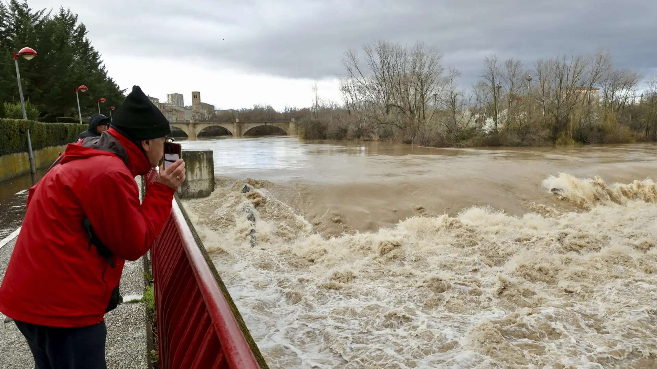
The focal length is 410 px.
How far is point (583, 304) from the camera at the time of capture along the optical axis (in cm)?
727

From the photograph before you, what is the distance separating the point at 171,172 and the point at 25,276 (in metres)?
0.87

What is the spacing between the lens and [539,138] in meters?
38.0

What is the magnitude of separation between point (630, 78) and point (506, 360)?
5552cm

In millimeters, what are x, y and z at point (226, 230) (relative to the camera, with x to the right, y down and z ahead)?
(-2840, 1293, 11477)

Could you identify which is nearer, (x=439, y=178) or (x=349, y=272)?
(x=349, y=272)

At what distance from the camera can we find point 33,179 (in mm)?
15766

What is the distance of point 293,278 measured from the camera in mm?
8523

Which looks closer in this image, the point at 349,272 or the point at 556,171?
the point at 349,272

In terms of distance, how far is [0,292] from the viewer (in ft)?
6.96

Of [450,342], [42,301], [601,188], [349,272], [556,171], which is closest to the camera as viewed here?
[42,301]

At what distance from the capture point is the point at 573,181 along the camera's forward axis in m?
15.2

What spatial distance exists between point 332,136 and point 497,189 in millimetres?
44824

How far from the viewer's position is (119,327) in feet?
13.6

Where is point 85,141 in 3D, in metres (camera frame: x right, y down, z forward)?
(-1.34, -0.24, 2.27)

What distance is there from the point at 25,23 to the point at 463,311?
40529 millimetres

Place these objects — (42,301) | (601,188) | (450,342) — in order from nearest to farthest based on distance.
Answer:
1. (42,301)
2. (450,342)
3. (601,188)

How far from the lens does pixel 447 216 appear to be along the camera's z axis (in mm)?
11867

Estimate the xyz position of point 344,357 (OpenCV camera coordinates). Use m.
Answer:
(0.23, 2.46, 5.84)

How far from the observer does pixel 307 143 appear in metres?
51.3

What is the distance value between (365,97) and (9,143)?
4452 cm

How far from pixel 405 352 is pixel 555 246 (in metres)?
6.14

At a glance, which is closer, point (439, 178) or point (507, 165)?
point (439, 178)
